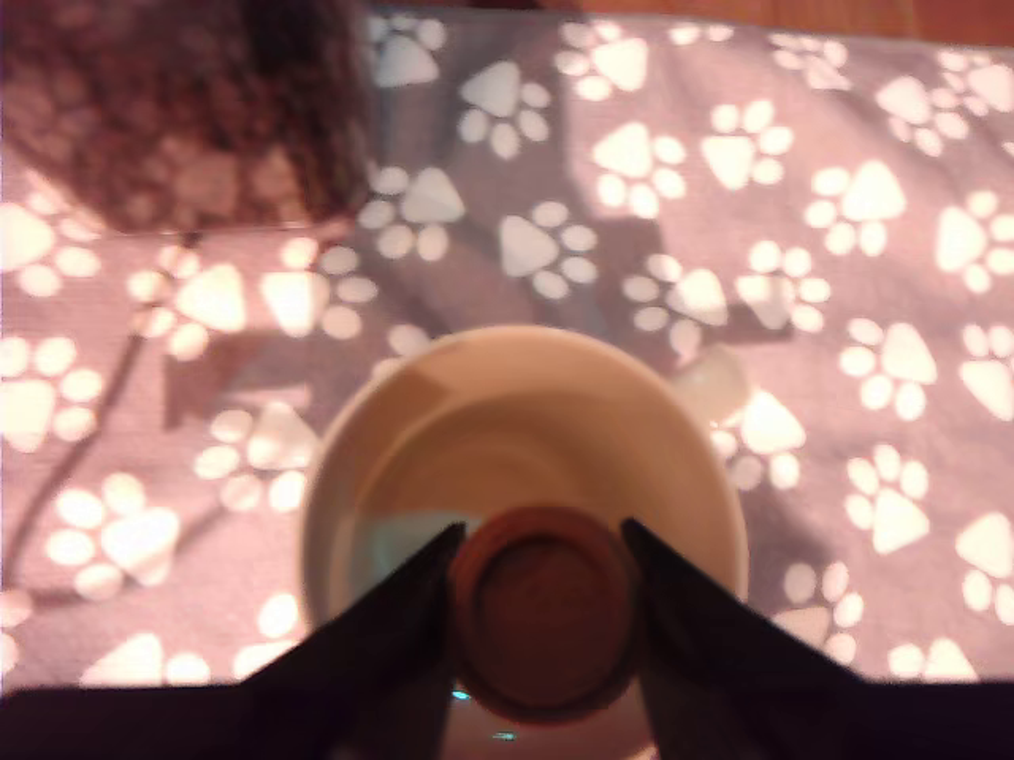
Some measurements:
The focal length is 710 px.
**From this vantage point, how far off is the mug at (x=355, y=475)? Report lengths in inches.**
~6.1 inches

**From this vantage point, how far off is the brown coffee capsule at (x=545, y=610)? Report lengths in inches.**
~3.9 inches

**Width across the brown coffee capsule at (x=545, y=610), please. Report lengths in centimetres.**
~2.6 centimetres

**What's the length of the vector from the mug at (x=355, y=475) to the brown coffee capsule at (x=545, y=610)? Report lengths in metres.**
~0.068 metres

